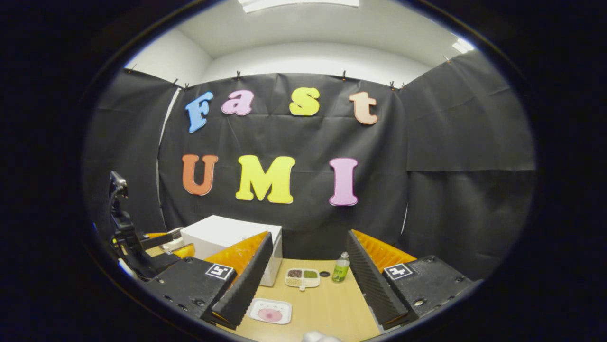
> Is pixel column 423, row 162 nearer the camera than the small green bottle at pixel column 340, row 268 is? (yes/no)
no
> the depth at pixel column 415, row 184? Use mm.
roughly 745 mm
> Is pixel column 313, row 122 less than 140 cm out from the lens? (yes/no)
yes
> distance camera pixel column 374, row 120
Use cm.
roughly 86.1 cm
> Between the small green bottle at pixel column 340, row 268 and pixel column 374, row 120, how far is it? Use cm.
roughly 96.0 cm
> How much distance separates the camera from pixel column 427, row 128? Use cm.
roughly 62.8 cm
